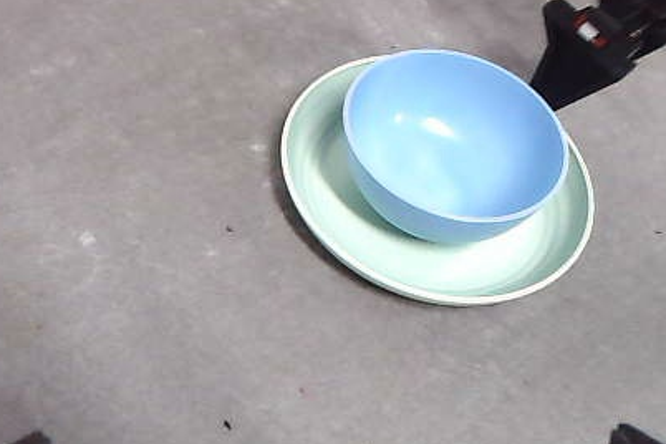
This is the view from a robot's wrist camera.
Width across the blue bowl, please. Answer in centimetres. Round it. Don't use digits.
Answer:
thirteen centimetres
